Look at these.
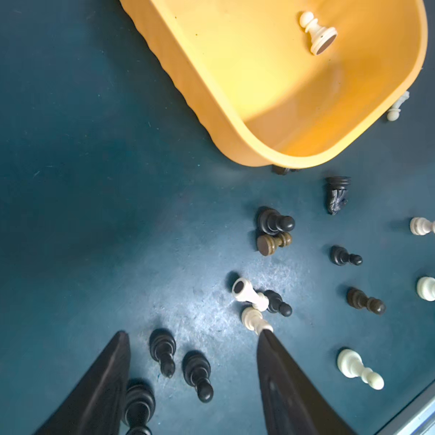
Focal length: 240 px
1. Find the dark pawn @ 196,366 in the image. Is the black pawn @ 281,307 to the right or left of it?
right
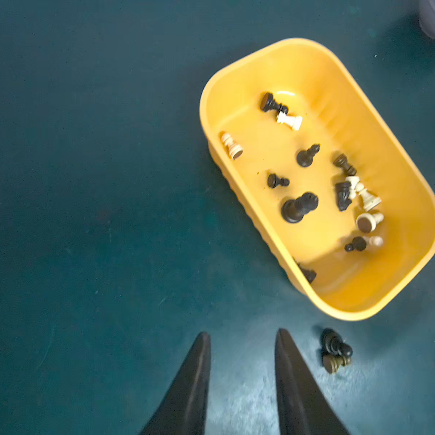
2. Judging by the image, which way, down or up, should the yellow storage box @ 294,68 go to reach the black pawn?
down
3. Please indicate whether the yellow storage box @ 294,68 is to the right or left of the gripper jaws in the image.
right
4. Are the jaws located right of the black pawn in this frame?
no
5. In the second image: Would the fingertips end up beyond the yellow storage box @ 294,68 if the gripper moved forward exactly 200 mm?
no
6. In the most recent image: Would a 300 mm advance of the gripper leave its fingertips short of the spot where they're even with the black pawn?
no
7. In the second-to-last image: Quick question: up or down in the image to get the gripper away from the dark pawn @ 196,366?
up
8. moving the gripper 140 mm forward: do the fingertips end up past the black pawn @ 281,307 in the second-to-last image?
yes
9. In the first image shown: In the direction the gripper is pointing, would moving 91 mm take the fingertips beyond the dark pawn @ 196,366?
yes
